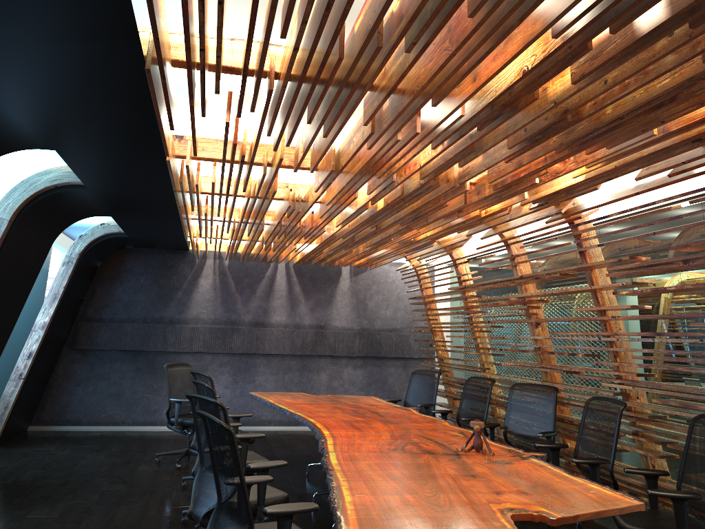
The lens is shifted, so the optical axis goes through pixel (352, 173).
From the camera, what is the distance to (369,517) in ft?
9.58

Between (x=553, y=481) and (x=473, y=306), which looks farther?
(x=473, y=306)

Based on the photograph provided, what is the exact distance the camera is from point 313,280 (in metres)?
11.4

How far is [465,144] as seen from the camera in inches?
161

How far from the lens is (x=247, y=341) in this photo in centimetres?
1087

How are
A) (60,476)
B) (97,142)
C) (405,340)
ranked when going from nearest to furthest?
1. (97,142)
2. (60,476)
3. (405,340)

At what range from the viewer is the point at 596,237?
17.4ft

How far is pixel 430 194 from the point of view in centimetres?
568

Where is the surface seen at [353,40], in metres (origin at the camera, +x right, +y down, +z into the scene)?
(0.00, -0.63, 2.88)

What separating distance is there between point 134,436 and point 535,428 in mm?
6546

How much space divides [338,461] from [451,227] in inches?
136

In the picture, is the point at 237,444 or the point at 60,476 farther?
the point at 60,476

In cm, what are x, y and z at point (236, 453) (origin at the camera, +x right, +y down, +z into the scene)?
(-59, 142, 307)

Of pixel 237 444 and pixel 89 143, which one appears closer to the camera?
pixel 237 444

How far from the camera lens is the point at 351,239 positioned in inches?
326

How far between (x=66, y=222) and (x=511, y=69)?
20.3 ft

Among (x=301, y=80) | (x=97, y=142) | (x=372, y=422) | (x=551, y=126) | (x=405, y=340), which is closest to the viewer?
(x=301, y=80)

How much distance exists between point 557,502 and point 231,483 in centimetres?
177

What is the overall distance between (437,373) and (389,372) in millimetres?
3099

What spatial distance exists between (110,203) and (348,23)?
14.2 ft

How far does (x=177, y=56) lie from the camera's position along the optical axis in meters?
3.31

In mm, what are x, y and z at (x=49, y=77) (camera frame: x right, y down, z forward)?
(-1743, -555, 3478)

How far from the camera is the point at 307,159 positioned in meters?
5.36
